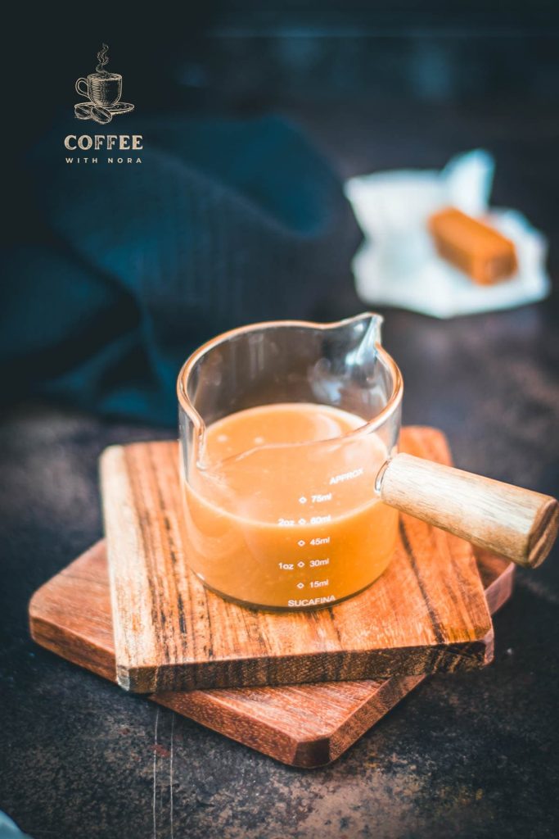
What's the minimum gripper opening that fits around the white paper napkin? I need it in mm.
Around 82 mm, I'd say.
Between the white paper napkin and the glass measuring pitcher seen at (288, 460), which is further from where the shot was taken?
The more distant is the white paper napkin.
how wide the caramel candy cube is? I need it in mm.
I'd say 20 mm.
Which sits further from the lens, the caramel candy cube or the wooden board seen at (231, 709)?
the caramel candy cube
